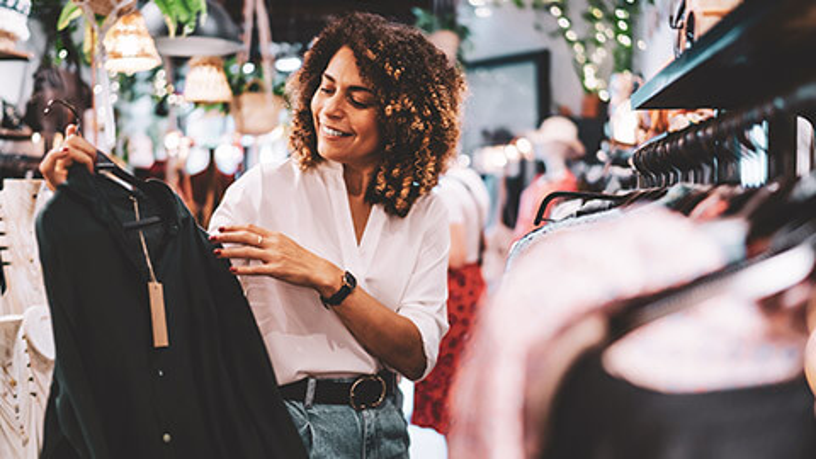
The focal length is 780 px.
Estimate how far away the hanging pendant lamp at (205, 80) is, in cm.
384.2
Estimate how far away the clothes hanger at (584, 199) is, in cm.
144.6
